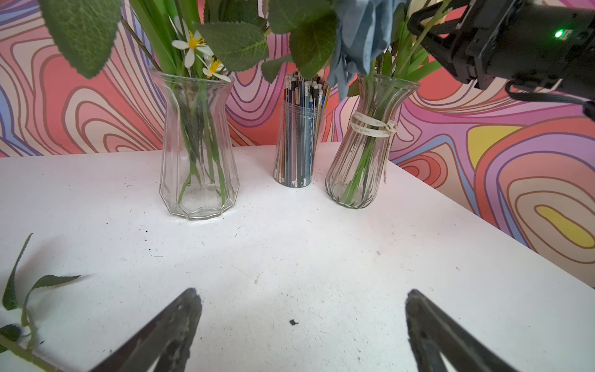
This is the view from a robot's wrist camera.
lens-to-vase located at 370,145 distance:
34 cm.
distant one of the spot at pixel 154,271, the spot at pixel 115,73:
The spot at pixel 115,73.
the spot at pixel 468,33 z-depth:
21 cm.
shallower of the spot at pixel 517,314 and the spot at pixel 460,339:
The spot at pixel 460,339.
